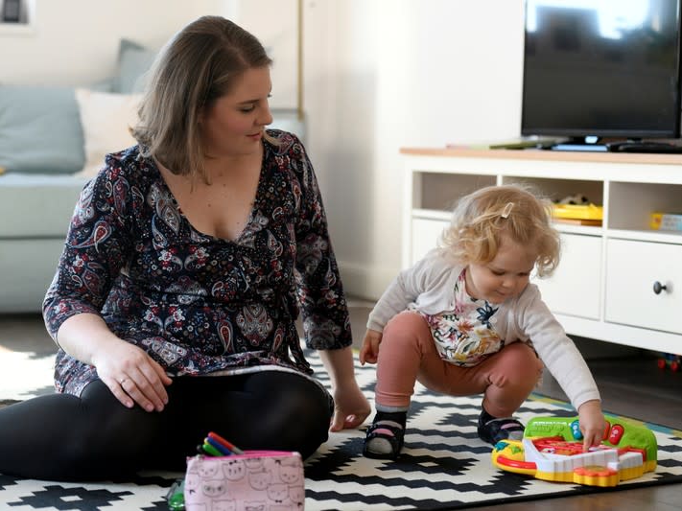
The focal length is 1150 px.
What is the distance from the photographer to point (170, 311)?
5.70ft

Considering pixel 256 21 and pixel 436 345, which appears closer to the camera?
pixel 436 345

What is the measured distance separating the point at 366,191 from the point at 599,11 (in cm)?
149

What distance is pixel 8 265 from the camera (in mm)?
3489

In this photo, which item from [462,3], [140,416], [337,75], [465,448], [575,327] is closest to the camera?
[140,416]

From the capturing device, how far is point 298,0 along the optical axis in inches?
176

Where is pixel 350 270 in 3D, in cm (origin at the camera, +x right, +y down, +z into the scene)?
(4, 6, 435)

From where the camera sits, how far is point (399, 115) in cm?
406

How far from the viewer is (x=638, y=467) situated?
1.74 metres

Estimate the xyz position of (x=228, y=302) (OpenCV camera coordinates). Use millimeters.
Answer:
(-171, 72, 1754)

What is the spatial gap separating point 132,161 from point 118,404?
0.38 m

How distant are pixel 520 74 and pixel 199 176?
73.9 inches

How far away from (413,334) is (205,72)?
551 millimetres

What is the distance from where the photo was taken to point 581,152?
2.74 metres

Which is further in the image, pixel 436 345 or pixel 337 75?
pixel 337 75

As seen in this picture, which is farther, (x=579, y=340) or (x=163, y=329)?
(x=579, y=340)

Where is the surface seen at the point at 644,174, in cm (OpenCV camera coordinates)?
(68, -18, 258)

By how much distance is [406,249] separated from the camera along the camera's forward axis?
3.39 m

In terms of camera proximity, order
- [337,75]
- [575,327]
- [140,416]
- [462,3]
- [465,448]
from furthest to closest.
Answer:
[337,75] > [462,3] > [575,327] > [465,448] > [140,416]

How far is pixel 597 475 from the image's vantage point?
1681 mm

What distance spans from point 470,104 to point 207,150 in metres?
2.00

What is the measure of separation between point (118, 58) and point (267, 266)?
9.86 feet

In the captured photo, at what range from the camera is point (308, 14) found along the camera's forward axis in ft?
14.7
